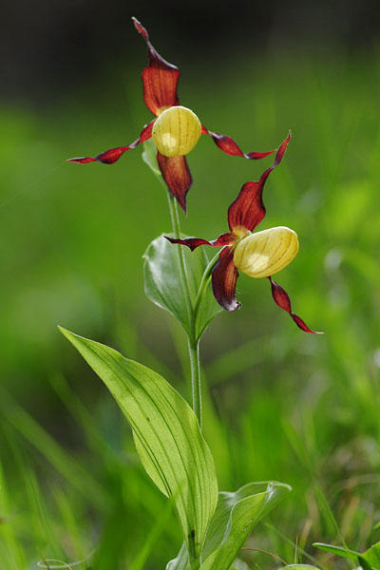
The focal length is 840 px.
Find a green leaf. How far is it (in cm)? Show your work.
Position in the image: (161, 435)
Opposite edges: (63, 329), (209, 519)
Apparent size = √((209 - 63)² + (519 - 329)²) = 240 px
Physical size ≈ 11.3 cm
Depth = focal length · physical size / apparent size = 840 · 11.3 / 240 = 39.5 cm
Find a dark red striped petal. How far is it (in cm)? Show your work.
Position in the image: (253, 198)
Opposite edges: (232, 229), (290, 133)
Apparent size = √((290 - 232)² + (229 - 133)²) = 112 px
Physical size ≈ 5.3 cm
Depth = focal length · physical size / apparent size = 840 · 5.3 / 112 = 39.8 cm
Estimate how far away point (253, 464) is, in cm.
53.3
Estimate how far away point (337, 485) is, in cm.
53.9
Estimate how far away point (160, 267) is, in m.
0.437
